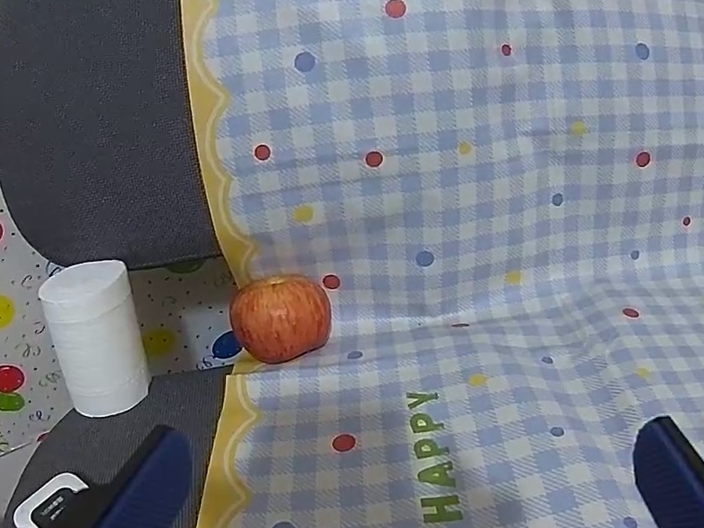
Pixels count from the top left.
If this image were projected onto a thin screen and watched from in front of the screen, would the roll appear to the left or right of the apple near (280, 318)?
left
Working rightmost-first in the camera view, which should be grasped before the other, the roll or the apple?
the apple
